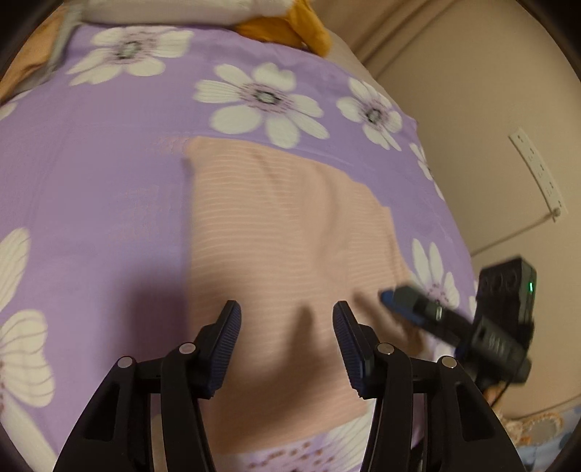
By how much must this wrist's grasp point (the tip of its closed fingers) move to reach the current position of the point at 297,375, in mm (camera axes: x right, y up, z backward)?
(6, -56, -11)

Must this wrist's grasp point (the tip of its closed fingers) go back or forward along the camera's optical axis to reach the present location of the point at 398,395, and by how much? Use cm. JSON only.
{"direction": "back", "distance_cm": 8.0}

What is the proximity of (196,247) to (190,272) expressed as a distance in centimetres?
1.9

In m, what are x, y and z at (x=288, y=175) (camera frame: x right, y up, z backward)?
(-0.001, 0.075, -0.222)

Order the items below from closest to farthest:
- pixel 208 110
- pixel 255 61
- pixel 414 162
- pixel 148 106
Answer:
pixel 148 106 → pixel 208 110 → pixel 255 61 → pixel 414 162

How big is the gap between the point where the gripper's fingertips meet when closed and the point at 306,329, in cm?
4.2

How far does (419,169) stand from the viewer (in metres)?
0.527

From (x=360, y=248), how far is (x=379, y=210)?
0.082 metres

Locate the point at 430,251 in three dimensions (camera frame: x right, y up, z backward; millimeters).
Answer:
(262, -5, -359)

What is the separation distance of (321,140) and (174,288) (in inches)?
12.00

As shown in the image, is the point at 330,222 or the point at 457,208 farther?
the point at 457,208

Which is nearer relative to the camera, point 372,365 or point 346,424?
point 372,365

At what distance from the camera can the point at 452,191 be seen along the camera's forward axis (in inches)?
32.41

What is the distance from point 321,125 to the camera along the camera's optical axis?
13.98 inches

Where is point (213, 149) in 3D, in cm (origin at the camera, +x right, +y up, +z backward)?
(-7.3, 9.6, -19.2)

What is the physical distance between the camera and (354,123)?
435 millimetres

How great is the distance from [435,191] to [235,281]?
61.3cm

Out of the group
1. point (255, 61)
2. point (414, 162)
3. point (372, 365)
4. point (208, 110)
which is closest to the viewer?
point (372, 365)

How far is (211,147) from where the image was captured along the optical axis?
193mm

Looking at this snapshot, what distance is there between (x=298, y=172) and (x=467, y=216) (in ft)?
3.129

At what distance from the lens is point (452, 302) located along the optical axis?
1.109 feet

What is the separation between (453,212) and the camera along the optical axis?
2.707 ft

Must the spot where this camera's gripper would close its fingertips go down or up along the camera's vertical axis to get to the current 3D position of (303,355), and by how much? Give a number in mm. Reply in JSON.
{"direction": "down", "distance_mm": 43}

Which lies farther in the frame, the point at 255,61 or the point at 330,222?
the point at 255,61

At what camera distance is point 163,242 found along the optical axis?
0.498 feet

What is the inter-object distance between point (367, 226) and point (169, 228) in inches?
8.61

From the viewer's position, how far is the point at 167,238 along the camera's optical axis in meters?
0.155
